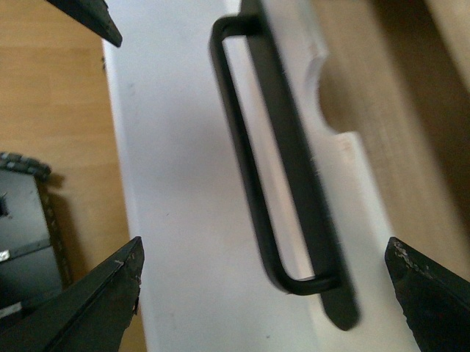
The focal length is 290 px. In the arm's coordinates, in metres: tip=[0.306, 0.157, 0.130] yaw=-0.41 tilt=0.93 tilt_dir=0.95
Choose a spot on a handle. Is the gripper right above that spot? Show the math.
Handle: pixel (330, 281)
Spot straight below the gripper: (183, 276)
Gap right in the picture: about 0.051 m
Gap up in the picture: about -0.009 m
Picture right, in the arm's axes = (cos(yaw), sin(yaw)) = (cos(-0.41), sin(-0.41)) = (0.917, -0.399)
Picture up, in the arm's axes = (-sin(yaw), cos(yaw)) = (0.399, 0.917)
Move = gap right * picture right + gap up * picture up = 0.051 * (0.917, -0.399) + (-0.009) * (0.399, 0.917) = (0.043, -0.029) m
New position = tip + move = (0.306, 0.157) + (0.043, -0.029) = (0.349, 0.128) m
Length of the move = sqrt(0.043^2 + (-0.029)^2) = 0.052 m
Lined up (within 0.02 m)? 0.052 >= 0.02, so no
